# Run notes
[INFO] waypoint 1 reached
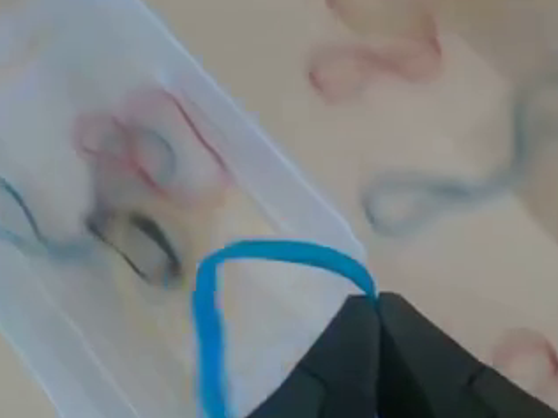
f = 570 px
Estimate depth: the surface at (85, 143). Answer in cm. 32.8
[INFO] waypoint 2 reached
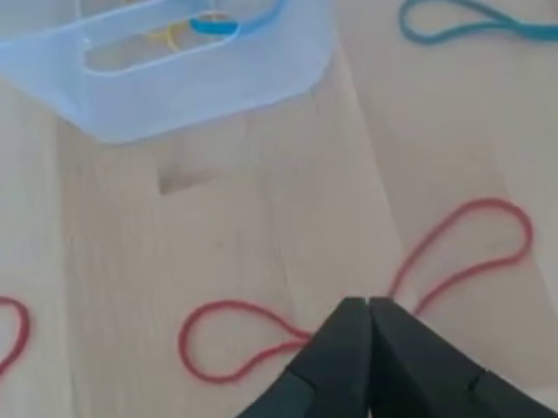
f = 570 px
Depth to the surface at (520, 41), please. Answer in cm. 25.0
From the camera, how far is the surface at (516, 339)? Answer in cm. 20.2
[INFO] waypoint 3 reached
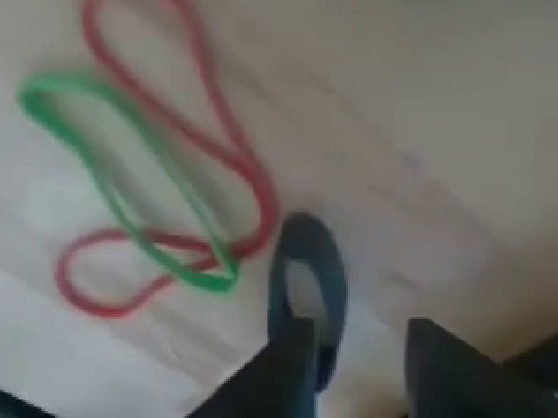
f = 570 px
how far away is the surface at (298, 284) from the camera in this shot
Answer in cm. 16.3
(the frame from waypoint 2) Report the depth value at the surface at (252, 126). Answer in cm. 26.0
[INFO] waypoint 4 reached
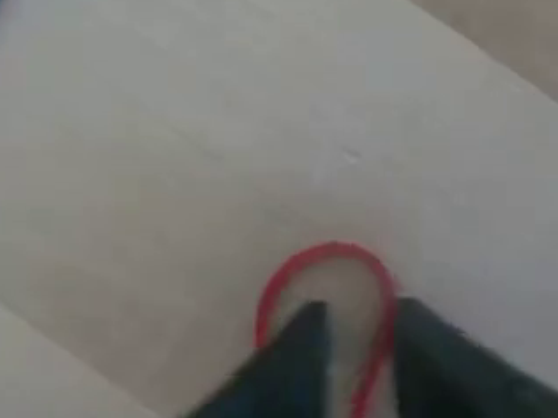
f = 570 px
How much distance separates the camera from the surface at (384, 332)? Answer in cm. 9.3
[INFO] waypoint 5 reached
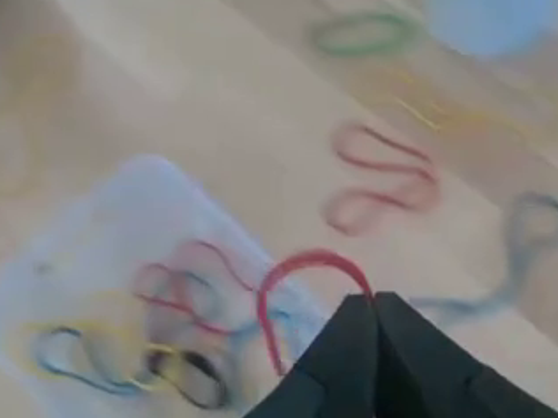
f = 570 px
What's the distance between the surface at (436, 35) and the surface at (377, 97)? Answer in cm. 6.8
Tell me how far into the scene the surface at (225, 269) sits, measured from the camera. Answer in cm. 37.3
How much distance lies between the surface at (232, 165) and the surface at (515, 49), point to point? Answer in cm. 22.0
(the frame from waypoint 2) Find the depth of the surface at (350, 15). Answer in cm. 27.2
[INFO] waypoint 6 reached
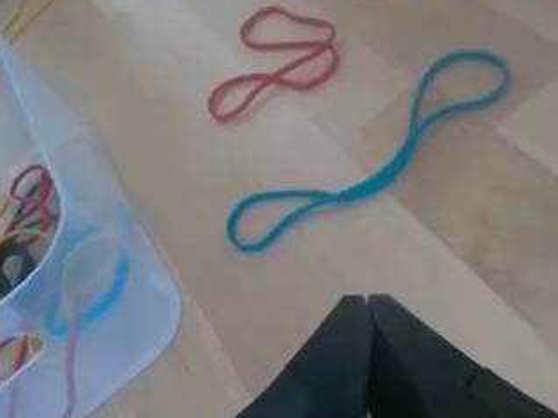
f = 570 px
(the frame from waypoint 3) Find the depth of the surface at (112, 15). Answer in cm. 13.7
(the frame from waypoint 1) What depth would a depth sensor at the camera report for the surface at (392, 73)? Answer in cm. 32.8
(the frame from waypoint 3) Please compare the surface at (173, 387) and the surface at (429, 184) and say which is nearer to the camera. surface at (429, 184)
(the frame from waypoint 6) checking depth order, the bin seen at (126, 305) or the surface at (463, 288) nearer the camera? surface at (463, 288)
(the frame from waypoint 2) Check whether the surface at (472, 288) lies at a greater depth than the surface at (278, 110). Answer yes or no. No
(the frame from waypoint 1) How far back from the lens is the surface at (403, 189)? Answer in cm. 30.8
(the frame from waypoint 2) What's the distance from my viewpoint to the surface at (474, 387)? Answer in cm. 6.9
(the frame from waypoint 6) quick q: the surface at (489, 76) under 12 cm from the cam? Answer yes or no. No
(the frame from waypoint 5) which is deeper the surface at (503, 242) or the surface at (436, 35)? surface at (436, 35)
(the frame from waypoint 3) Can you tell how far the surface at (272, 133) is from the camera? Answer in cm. 15.0
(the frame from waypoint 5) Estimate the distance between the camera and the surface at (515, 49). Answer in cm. 41.4
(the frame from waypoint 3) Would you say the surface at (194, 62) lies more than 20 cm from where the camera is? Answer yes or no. No
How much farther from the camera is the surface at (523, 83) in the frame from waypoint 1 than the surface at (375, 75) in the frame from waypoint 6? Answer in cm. 4.3
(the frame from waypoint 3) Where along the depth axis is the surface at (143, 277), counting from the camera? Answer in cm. 18.7
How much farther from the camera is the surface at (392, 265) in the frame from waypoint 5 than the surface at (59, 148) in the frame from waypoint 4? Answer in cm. 26.3
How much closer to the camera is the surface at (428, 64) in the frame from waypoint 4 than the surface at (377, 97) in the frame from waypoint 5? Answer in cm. 32.1
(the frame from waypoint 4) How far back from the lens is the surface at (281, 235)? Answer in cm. 9.4
